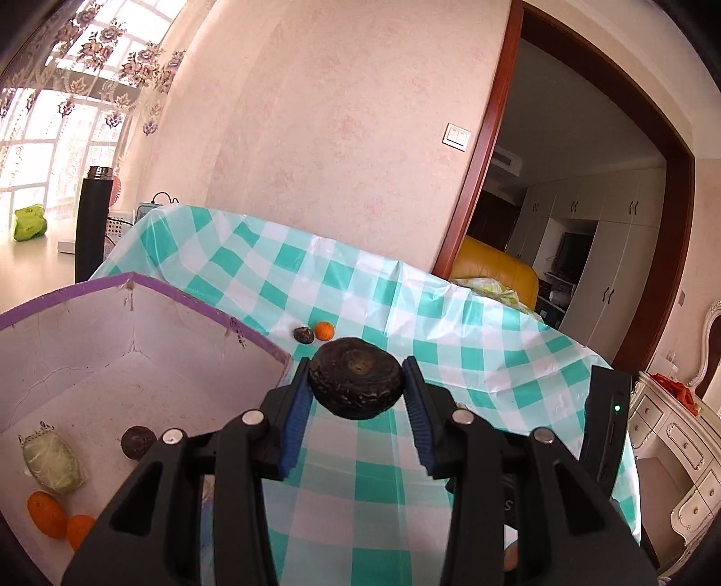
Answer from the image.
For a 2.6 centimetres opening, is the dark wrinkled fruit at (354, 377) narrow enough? No
